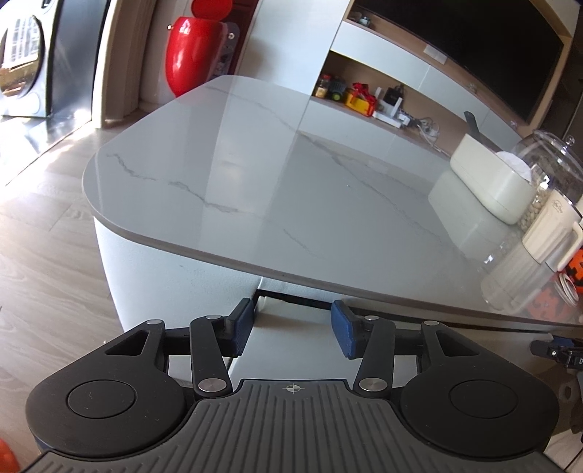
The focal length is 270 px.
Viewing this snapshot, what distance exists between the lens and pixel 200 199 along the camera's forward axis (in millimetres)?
168

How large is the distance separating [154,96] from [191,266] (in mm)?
1437

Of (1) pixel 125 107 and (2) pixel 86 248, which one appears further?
(1) pixel 125 107

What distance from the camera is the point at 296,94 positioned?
0.541 meters

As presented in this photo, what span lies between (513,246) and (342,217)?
366mm

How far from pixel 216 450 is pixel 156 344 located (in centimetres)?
4.5

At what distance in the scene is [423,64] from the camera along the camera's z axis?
1.188 metres

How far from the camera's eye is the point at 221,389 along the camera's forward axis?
0.058 metres

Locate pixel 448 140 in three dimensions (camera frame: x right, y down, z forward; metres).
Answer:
(1.207, -0.760, 1.753)

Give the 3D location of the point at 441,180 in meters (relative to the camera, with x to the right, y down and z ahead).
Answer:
(0.269, -0.106, 0.432)

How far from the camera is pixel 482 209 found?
41.4 cm

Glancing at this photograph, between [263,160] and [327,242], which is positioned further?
[263,160]

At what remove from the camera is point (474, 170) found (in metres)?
0.458

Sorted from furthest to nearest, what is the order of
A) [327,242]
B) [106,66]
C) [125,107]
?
[125,107]
[106,66]
[327,242]

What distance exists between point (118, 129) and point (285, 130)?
42.32 inches

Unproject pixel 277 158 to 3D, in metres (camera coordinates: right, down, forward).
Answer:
(-0.014, -0.076, 0.250)

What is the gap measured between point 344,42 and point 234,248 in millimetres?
1480

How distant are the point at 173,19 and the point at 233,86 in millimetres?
1017

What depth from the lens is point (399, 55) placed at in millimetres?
1171

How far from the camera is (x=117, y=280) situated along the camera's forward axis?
161mm

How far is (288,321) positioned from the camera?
15.8 centimetres

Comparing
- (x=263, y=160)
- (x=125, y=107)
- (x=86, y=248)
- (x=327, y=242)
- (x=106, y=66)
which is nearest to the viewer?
(x=327, y=242)

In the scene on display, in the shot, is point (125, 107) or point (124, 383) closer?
point (124, 383)
